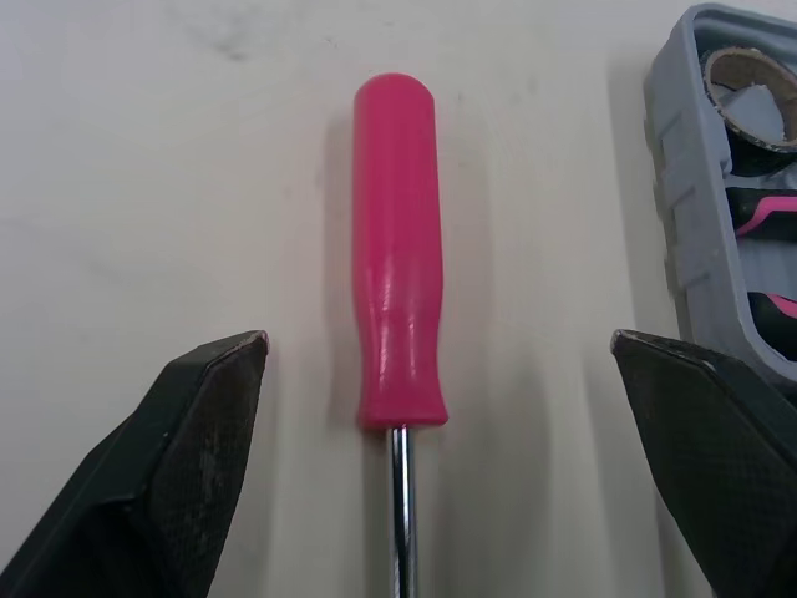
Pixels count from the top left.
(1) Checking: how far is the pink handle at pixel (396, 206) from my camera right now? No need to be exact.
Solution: Approximately 0.11 m
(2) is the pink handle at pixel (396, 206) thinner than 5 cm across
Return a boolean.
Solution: True
